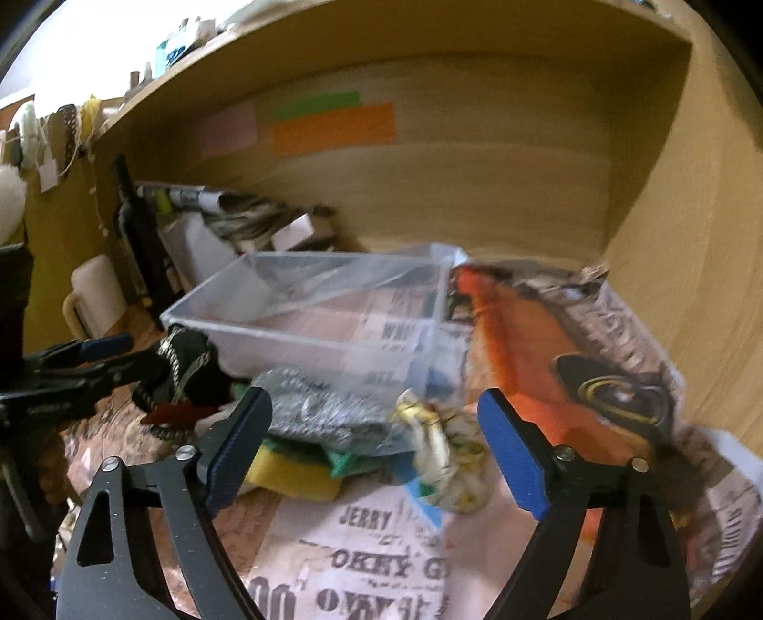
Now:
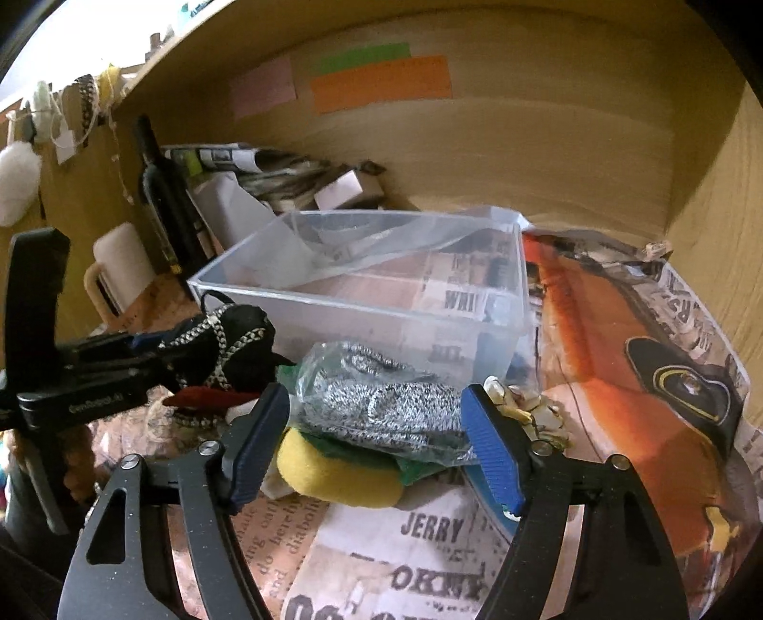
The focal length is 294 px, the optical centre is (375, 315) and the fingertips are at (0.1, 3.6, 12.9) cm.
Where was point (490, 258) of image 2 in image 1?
[428, 292]
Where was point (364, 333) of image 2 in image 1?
[310, 361]
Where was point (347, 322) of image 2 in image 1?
[297, 353]
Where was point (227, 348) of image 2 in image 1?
[182, 370]
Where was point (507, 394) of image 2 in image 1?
[419, 404]
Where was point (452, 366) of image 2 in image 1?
[385, 387]
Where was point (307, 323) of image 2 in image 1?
[262, 354]
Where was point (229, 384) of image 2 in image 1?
[191, 401]
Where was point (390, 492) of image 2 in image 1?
[330, 489]
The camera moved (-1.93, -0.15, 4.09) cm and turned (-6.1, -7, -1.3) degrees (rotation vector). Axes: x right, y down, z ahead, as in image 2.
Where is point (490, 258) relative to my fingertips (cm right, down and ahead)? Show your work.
In image 1: (428, 292)
Lens distortion: too large to triangulate
Depth by eye ≈ 32.8 cm
Right of the camera ≈ 13.8 cm
Down from the camera ≈ -6.8 cm
Offset = (right, down, depth) - fingertips = (13.8, -6.8, 32.8) - (0.1, 3.6, 12.9) = (13.7, -10.4, 19.9) cm
Is that point where the fingertips would close? no
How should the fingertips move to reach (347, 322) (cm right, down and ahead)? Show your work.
In image 1: (297, 353)
Lens distortion: too large to triangulate
Depth by eye ≈ 17.6 cm
Right of the camera = (x - centre x) · depth / focal length = (347 - 375) · 17.6 / 294 = -1.7 cm
Down from the camera = (y - centre y) · depth / focal length = (322 - 315) · 17.6 / 294 = 0.4 cm
Offset = (right, down, depth) - fingertips = (-1.7, 0.4, 17.6) - (0.1, 3.6, 12.9) = (-1.8, -3.2, 4.7) cm
Is that point where the fingertips would close? no
